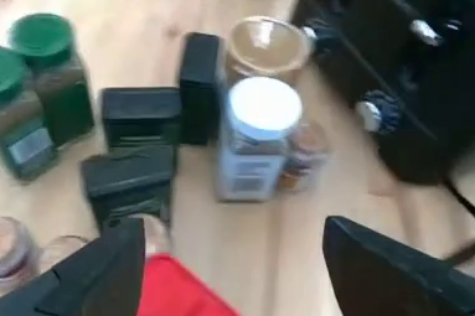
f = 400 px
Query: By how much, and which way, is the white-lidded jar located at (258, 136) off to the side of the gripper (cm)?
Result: Close to 2.8 cm to the right.
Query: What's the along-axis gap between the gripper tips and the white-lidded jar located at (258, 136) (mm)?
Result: 156 mm ahead.
